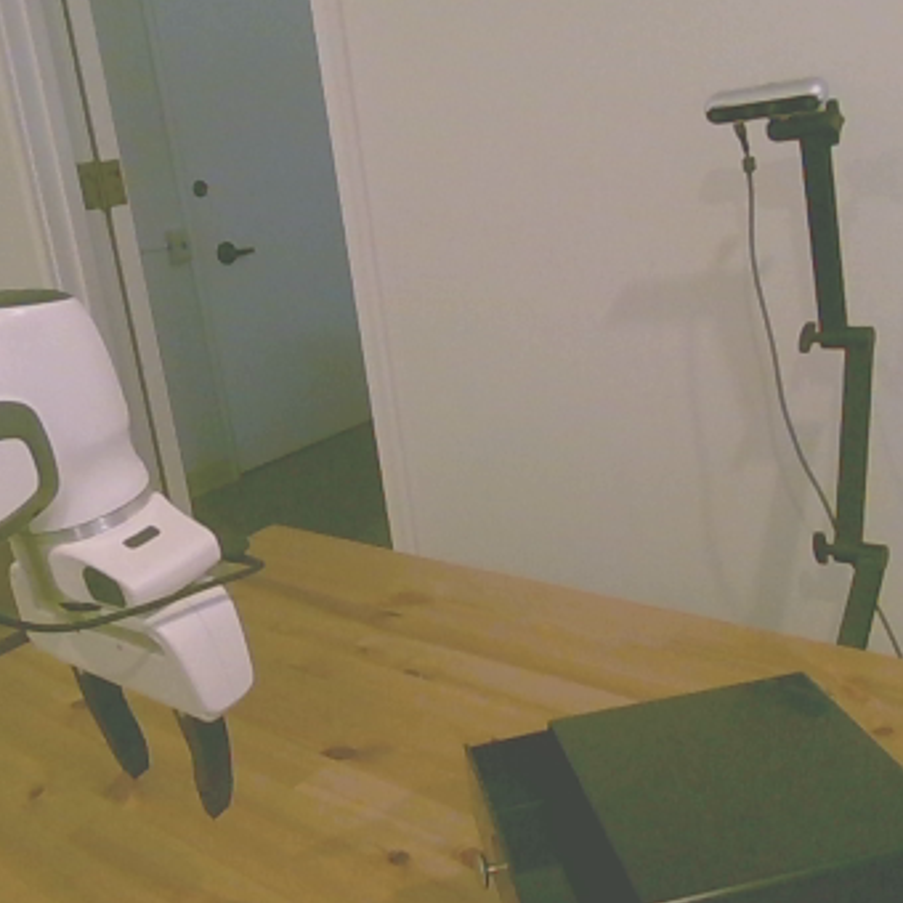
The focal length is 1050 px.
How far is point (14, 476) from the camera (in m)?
0.539
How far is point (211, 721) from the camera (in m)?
0.647
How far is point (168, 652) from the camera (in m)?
0.601
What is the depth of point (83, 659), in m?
0.675
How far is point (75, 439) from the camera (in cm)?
58.0
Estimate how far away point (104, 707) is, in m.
0.703
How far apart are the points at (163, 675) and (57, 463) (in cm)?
14.5
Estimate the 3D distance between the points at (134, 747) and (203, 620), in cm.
19.1
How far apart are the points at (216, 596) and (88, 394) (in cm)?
13.5
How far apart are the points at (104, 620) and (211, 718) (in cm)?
8.9
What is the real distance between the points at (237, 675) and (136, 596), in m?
0.081
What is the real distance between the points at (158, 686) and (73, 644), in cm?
8.7
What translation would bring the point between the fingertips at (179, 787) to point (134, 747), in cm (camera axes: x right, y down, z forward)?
-3.6, -2.1, 1.8
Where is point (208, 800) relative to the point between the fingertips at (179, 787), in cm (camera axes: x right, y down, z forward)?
2.9, -0.7, -4.3
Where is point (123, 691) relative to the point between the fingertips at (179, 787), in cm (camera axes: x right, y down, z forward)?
-4.0, -6.2, 0.8
